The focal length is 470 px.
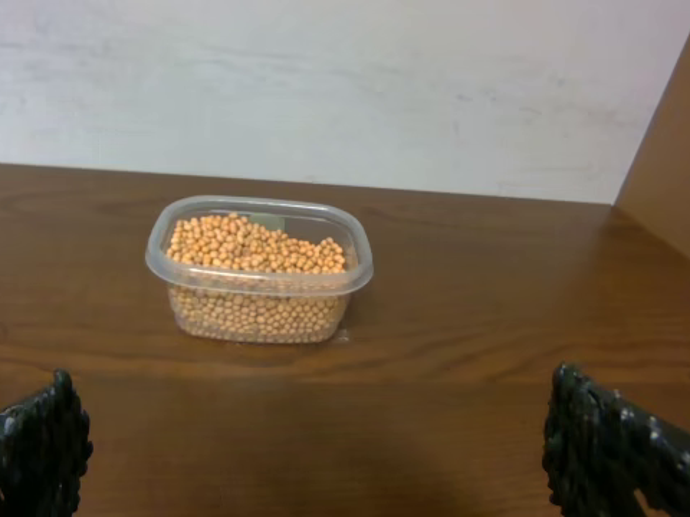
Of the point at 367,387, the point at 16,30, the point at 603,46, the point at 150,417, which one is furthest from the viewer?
the point at 603,46

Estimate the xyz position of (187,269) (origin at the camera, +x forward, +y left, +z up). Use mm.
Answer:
(295, 102, -7)

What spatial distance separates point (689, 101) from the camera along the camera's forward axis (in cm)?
62.4

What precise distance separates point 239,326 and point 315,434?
0.093 m

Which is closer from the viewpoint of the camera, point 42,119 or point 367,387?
point 367,387

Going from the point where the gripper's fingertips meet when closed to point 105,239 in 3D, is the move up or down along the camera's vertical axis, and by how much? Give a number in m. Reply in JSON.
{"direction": "up", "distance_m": 0.053}

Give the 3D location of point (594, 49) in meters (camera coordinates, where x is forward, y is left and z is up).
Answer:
(0.603, -0.310, 0.262)

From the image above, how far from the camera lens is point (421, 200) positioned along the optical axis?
24.73 inches

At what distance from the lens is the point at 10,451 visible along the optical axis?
0.233 ft

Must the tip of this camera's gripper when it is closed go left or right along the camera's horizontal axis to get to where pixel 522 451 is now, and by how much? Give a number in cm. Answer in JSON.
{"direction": "right", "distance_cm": 11.9}

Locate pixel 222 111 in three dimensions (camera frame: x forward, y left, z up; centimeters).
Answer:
(55.3, 14.9, 17.8)

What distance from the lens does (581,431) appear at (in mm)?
82

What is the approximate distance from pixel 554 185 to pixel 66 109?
654mm

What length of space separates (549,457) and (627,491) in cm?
2.3

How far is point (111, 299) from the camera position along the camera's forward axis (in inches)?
14.31

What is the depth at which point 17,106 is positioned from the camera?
506 mm

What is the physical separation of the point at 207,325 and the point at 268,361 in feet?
0.166

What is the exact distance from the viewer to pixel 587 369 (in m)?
0.382

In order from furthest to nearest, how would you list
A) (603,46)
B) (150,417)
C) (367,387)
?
(603,46) → (367,387) → (150,417)

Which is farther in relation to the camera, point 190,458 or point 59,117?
point 59,117

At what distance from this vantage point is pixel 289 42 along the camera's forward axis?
52.9 centimetres

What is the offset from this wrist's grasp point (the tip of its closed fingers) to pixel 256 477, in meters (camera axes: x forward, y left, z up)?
(0.162, 0.041, -0.088)

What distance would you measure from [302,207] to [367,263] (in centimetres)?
9.4

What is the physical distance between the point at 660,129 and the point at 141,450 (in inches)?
28.88

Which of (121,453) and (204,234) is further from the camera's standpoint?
(204,234)

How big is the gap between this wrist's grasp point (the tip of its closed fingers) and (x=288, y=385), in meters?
0.231

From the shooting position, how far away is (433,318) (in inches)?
16.07
